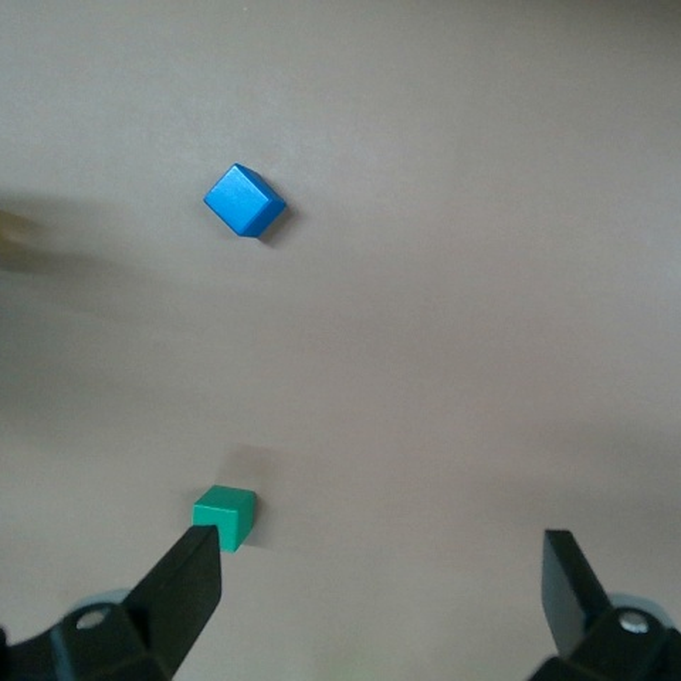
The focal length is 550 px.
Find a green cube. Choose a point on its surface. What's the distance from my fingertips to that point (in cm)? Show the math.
Where the fingertips would meet: at (387, 542), depth: about 16.4 cm
Green cube: at (226, 512), depth: about 57.0 cm
Forward = object depth - fingertip depth = 57.0 - 16.4 = 40.6 cm
Right of the fingertips: about -19.5 cm
Down from the fingertips: about 11.8 cm
Total distance = sqrt(forward^2 + right^2 + down^2) = sqrt(40.6^2 + (-19.5)^2 + 11.8^2) = 46.6 cm
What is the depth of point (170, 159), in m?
0.57
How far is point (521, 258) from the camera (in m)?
0.57
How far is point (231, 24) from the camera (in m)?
0.54
